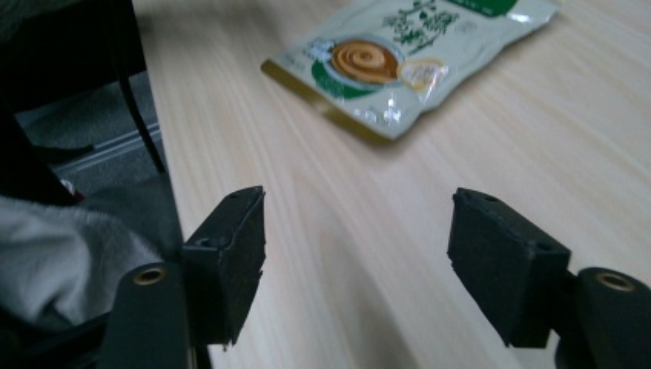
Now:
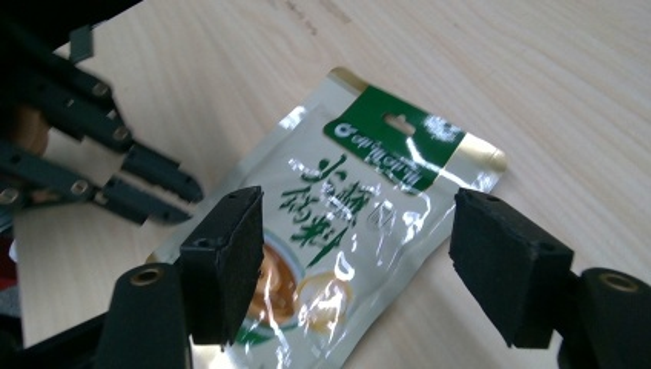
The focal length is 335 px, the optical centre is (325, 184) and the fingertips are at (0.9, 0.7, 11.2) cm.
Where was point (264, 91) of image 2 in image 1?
out of view
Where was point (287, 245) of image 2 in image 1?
[391, 43]
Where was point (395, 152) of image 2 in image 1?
out of view
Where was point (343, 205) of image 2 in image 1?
[434, 24]
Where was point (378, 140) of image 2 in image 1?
out of view
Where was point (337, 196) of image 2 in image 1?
[429, 19]
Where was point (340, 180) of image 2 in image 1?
[431, 11]
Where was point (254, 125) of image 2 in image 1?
out of view
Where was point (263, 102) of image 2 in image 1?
out of view
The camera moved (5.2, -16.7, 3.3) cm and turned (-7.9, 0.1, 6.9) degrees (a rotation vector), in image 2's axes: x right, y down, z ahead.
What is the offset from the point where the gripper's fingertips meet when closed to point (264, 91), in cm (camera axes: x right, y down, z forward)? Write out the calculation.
Same point in image 1: out of view, so can't triangulate
Estimated depth ≈ 24.5 cm
Right of the camera = (x - centre x) * depth / focal length = (264 - 325) * 24.5 / 335 = -4.5 cm
Down from the camera = (y - centre y) * depth / focal length = (91 - 184) * 24.5 / 335 = -6.8 cm
From the fingertips = (right, down, depth) - fingertips = (-4.5, -6.8, 24.5) - (0.9, 0.7, 11.2) = (-5.4, -7.5, 13.3) cm
Would the fingertips close on that exact spot? no
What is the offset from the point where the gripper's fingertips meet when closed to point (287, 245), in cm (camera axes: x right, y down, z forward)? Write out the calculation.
Same point in image 1: (391, 43)
Lens distortion: small
With the camera's turn undone = (391, 43) rotated by (7.9, -0.1, -6.9) degrees = (374, -23)
Shift in y = -23 - 245 = -268 px
Pixels from centre = -23 - 184 = -207 px
Depth = (focal length * move down - pixels from centre * move ahead) / shift = (335 * (-16.7) - (-207) * 3.3) / (-268) = (-5594.5 - (-683.1)) / (-268) = -4911.4 / (-268) = 18.3 cm
Right of the camera = (x - centre x) * depth / focal length = (287 - 325) * 18.3 / 335 = -2.1 cm
Down from the camera = (y - centre y) * depth / focal length = (245 - 184) * 18.3 / 335 = 3.3 cm
From the fingertips = (right, down, depth) - fingertips = (-2.1, 3.3, 18.3) - (0.9, 0.7, 11.2) = (-3.0, 2.6, 7.1) cm
Would the fingertips close on that exact spot? no
